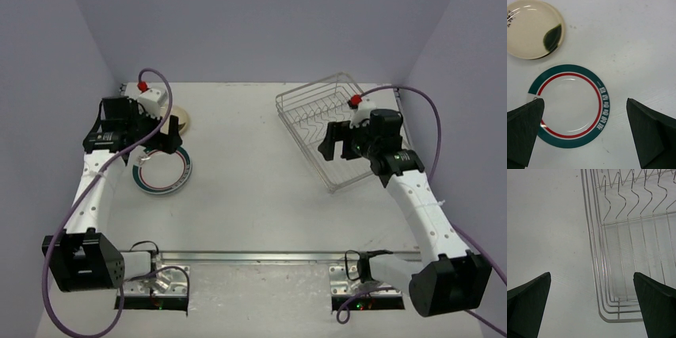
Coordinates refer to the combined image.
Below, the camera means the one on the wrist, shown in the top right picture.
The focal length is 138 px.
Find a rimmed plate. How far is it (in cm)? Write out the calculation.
Location: (569, 105)
Endpoints: (557, 65), (582, 145)
Span in the image = sqrt((582 - 557)^2 + (145 - 65)^2) = 84 px
Physical span ≈ 21.6 cm
Distance = focal length * physical span / span in the image = 138 * 21.6 / 84 = 35.5 cm
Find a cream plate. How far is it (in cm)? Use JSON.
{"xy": [529, 28], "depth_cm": 33.9}
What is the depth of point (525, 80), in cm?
35.5
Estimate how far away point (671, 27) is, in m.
0.37
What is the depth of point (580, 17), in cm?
36.4
